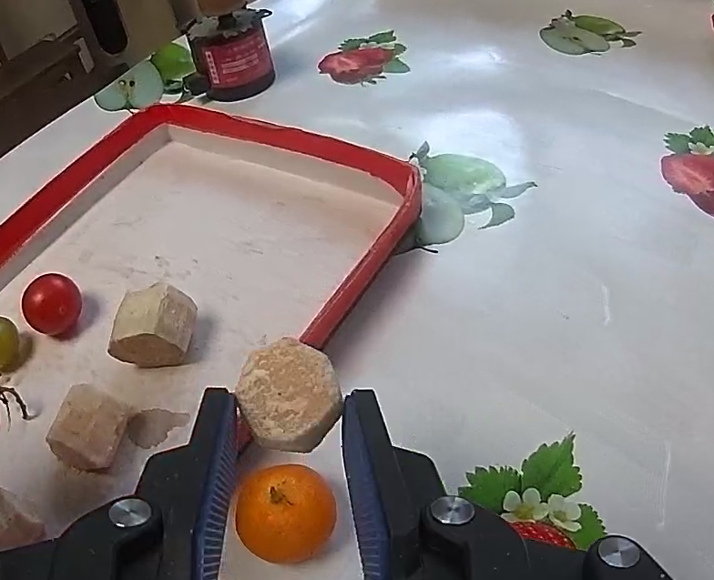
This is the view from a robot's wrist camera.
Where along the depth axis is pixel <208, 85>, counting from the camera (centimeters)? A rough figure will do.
~39 centimeters
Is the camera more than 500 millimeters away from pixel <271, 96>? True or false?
false
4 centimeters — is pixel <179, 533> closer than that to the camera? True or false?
false
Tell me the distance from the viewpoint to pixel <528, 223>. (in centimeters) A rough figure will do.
~28 centimeters
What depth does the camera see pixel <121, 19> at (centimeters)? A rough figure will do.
~170 centimeters
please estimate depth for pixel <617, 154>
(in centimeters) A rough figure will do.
~31 centimeters
